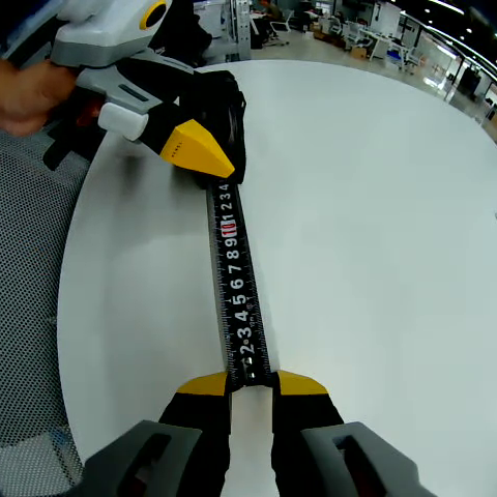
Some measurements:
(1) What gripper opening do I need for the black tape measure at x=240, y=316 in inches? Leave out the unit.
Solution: 0.9
